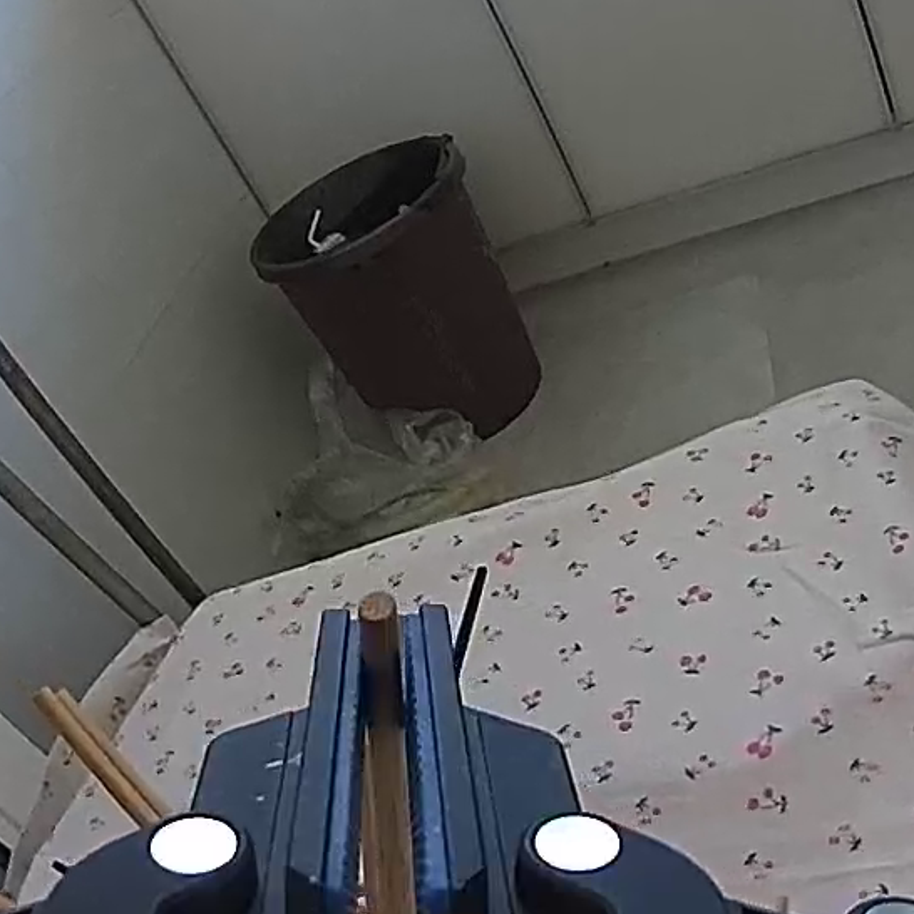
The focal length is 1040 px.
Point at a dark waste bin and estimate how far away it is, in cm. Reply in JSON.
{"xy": [380, 256], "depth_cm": 103.3}
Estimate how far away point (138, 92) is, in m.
1.183
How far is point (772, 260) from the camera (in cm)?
118.0
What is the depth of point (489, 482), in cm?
111.3
